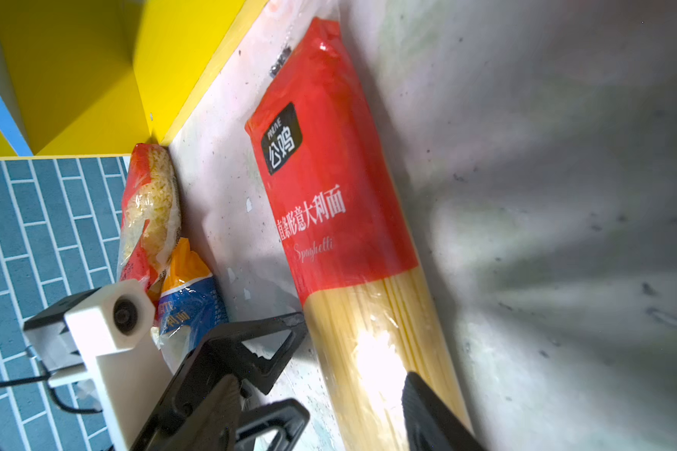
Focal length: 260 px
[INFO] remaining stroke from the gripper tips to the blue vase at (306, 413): not in view
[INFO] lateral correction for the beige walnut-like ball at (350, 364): not in the image
